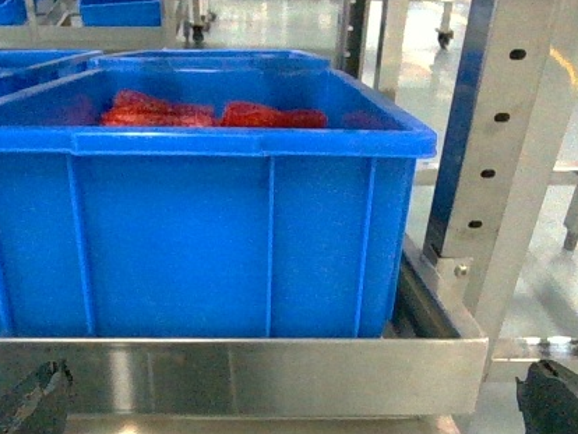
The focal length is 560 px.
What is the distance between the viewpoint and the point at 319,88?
0.832 meters

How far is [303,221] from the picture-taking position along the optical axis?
1.282ft

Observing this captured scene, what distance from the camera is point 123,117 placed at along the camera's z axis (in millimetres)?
753

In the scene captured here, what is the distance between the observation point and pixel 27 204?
373 mm

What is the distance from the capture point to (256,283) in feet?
1.339

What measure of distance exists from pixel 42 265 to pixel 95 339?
0.067 m

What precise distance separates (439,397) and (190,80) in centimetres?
57.0

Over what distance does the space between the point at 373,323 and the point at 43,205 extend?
0.256m

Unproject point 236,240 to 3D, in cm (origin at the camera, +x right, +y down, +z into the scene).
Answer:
(-3.7, 1.7, 39.3)

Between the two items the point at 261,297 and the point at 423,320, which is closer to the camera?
the point at 261,297

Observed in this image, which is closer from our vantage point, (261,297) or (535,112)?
(261,297)

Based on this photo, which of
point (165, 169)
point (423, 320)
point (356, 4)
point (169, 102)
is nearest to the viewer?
point (165, 169)

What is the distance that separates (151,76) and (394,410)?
586 mm

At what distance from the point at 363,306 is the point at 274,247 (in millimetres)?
85

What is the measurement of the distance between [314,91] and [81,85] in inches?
12.95

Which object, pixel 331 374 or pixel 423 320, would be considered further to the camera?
pixel 423 320

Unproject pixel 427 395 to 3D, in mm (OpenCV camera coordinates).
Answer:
(106, 138, 433)

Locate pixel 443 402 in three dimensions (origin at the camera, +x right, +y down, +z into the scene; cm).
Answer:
(11.9, 14.5, 43.7)

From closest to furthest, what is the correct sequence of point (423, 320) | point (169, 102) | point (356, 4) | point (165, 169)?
point (165, 169)
point (423, 320)
point (169, 102)
point (356, 4)

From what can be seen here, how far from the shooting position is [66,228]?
15.03 inches

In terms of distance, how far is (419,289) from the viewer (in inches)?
19.95

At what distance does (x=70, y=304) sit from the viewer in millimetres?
408

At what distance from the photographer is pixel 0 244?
387mm
